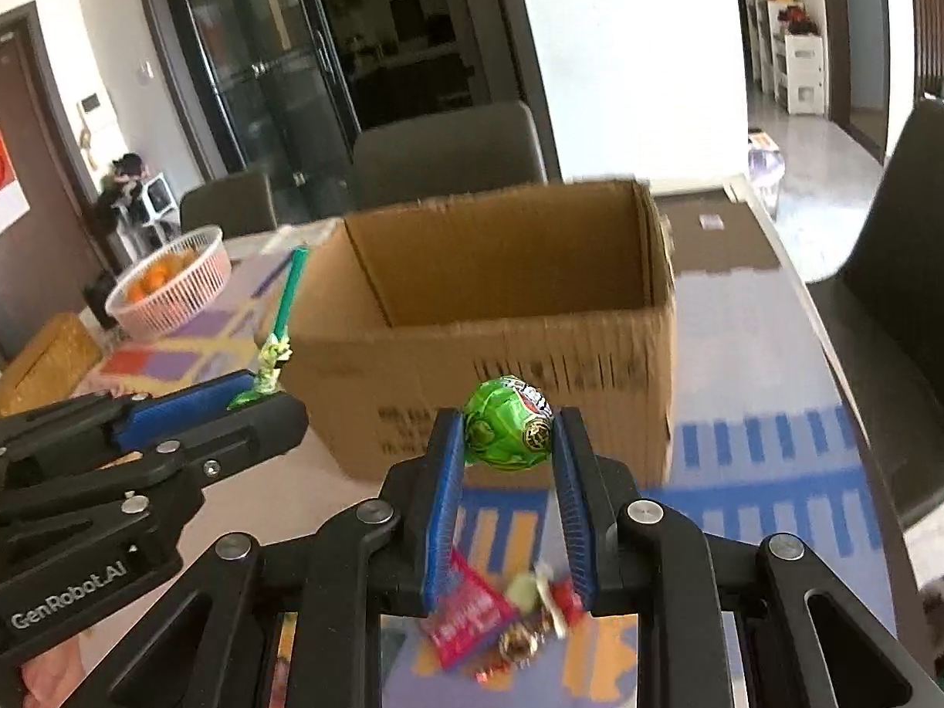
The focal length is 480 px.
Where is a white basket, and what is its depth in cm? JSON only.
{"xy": [164, 310], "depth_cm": 59.8}
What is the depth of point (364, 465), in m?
0.314
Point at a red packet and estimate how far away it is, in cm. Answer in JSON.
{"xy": [472, 611], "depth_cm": 22.4}
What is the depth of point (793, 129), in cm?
267.6
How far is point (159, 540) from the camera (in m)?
0.066
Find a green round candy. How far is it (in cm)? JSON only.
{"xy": [507, 415], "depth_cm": 11.5}
